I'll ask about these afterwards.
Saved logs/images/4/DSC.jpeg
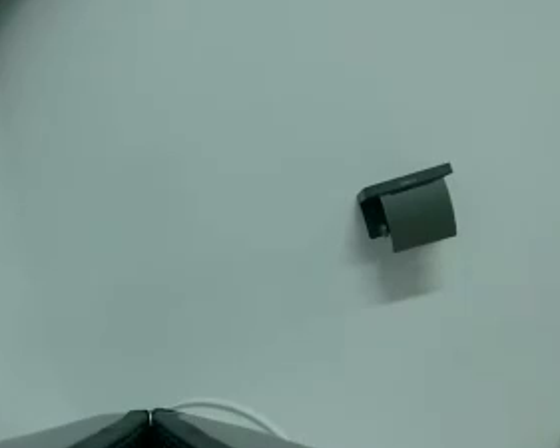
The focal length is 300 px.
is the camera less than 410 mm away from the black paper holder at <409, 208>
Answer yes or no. No.
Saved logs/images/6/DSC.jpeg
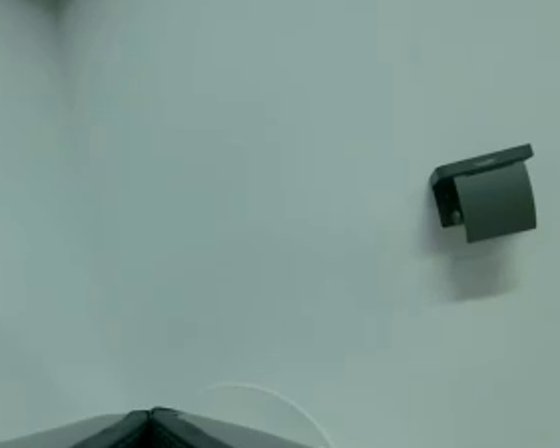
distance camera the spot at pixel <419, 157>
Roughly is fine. The camera sees the spot at pixel <419, 157> at a depth of 628 mm.
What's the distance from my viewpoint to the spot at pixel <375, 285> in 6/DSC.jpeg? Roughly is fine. The spot at pixel <375, 285> in 6/DSC.jpeg sits 650 mm from the camera.
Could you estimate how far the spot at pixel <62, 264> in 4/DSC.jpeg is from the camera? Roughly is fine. Seen from the camera, the spot at pixel <62, 264> in 4/DSC.jpeg lies at a depth of 806 mm.
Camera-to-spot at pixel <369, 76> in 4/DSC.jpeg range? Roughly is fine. The photo places the spot at pixel <369, 76> in 4/DSC.jpeg at a depth of 745 mm.
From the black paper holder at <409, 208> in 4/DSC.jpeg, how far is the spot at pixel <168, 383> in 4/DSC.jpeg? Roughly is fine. Going straight from the black paper holder at <409, 208> in 4/DSC.jpeg to the spot at pixel <168, 383> in 4/DSC.jpeg covers 736 mm.
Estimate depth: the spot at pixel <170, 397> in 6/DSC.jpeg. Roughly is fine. The distance from the camera to the spot at pixel <170, 397> in 6/DSC.jpeg is 804 mm.
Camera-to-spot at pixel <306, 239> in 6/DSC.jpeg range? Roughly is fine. The spot at pixel <306, 239> in 6/DSC.jpeg has a depth from the camera of 699 mm.
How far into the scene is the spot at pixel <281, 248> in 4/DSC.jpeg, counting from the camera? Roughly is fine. From the lens, the spot at pixel <281, 248> in 4/DSC.jpeg is about 742 mm away.
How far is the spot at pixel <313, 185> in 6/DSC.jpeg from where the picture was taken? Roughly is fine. Seen from the camera, the spot at pixel <313, 185> in 6/DSC.jpeg lies at a depth of 696 mm.
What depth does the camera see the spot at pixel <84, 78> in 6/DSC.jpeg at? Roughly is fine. The estimated depth of the spot at pixel <84, 78> in 6/DSC.jpeg from the camera is 968 mm.
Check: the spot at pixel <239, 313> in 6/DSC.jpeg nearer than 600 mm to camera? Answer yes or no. No.
